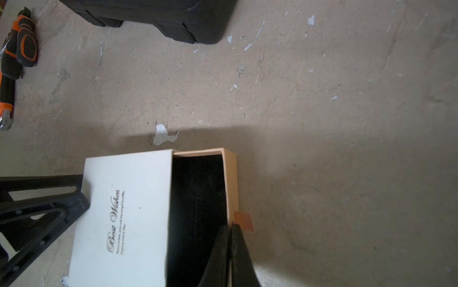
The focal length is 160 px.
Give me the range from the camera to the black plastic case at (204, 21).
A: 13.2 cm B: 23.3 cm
A

